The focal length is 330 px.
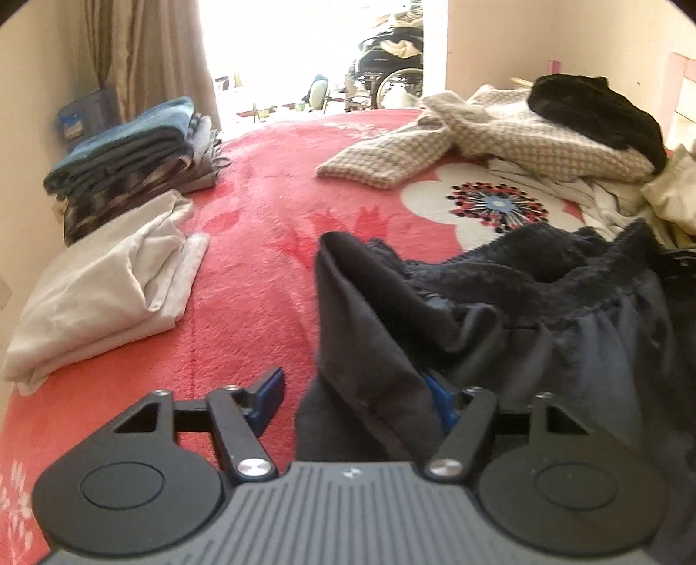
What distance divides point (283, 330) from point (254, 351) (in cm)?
2.6

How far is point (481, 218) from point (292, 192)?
22.6 cm

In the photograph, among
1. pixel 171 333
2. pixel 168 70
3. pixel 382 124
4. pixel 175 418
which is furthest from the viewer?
pixel 168 70

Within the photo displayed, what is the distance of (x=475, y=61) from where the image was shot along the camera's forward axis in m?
1.265

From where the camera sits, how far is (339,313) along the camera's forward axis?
16.4 centimetres

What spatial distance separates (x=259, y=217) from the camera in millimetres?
335

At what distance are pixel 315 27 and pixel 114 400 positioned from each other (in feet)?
8.289

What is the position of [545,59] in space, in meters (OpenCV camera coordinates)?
(1.117, -1.386, 1.212)

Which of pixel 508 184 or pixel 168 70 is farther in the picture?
pixel 168 70

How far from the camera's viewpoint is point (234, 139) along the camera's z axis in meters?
0.584

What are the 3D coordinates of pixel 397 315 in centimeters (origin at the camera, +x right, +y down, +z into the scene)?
(2.5, 0.8, 17.2)

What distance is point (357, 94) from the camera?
1881 millimetres

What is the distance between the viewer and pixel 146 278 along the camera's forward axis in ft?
0.741

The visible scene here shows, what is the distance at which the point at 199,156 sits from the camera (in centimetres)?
39.7

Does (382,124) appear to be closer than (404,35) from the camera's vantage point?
Yes

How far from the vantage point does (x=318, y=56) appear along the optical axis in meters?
1.860

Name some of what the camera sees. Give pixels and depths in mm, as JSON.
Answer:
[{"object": "gathered elastic waistband", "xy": [502, 293], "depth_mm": 197}, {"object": "wheelchair", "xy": [391, 65], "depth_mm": 1642}, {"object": "red flowered blanket", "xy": [261, 217], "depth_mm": 337}, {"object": "folded white cloth", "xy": [108, 287], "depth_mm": 199}]

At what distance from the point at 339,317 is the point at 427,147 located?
1.192 ft
